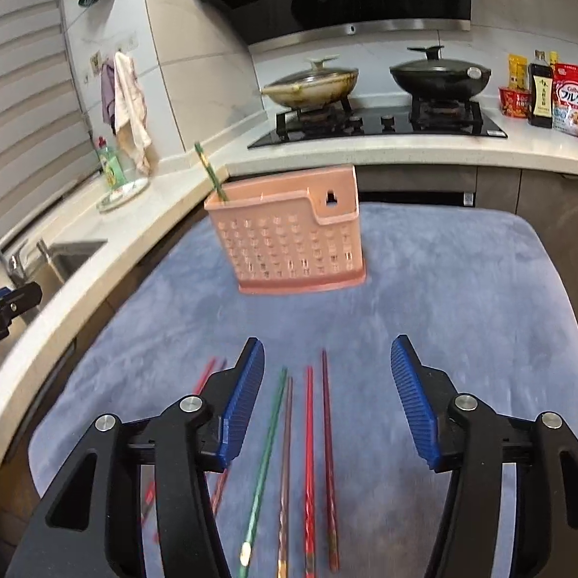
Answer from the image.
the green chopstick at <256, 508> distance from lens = 20.7 cm
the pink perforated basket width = 17.9 cm
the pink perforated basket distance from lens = 36.3 cm
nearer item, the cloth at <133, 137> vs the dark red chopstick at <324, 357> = the dark red chopstick
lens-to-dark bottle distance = 72.9 cm
